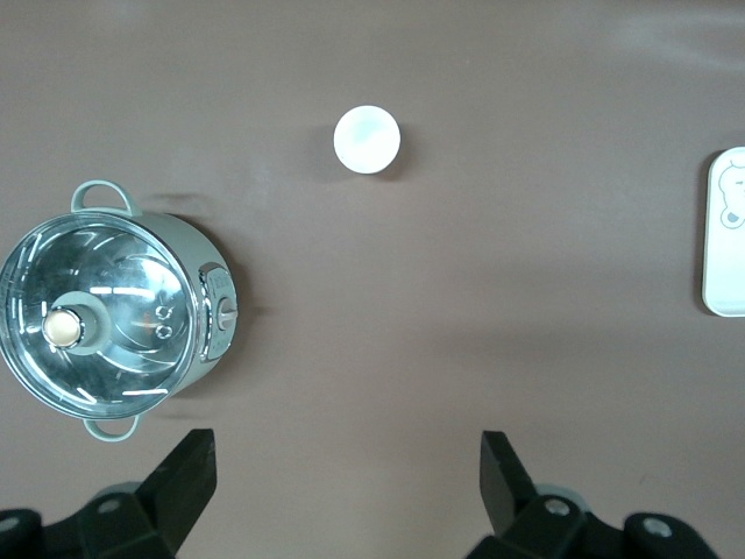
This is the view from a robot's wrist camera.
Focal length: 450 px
Only counting the approach direction, the cup at (367, 139) is forward of the fingertip plane by 15.6 inches.
